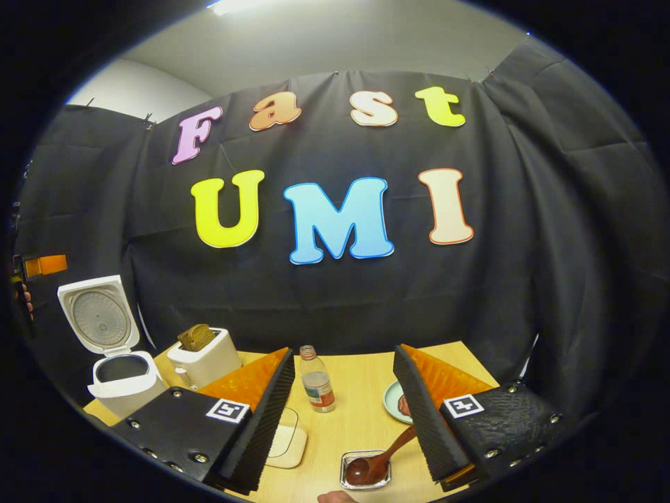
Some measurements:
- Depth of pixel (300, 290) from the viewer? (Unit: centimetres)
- 74.6 cm.
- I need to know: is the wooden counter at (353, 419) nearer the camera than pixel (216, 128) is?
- Yep.
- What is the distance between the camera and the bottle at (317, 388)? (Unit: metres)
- 0.377 m.
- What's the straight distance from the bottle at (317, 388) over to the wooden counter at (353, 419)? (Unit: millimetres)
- 132 mm.
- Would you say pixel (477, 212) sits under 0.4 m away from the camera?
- Nope.
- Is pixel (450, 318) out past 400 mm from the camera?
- Yep.
